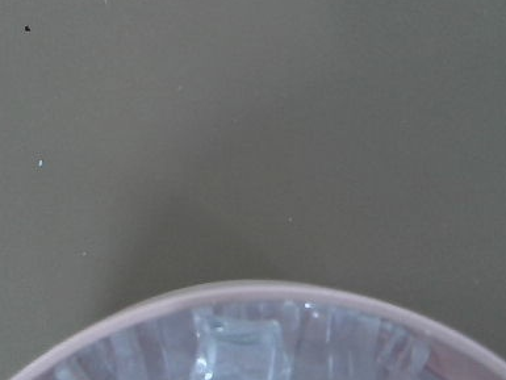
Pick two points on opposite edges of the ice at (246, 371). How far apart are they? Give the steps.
True size ≈ 2.7 cm
Endpoints: (195, 366), (288, 375)
Size in pixels = √((288 − 195)² + (375 − 366)²) = 93 px
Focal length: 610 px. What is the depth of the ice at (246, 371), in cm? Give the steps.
Depth = focal length × true size ÷ size in pixels = 610 × 2.7 ÷ 93 = 17.7 cm
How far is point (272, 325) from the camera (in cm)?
17.9
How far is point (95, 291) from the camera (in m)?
0.244
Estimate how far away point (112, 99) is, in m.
0.247
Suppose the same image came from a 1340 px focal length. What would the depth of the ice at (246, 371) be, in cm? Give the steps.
Depth = focal length × true size ÷ size in pixels = 1340 × 2.7 ÷ 93 = 38.9 cm
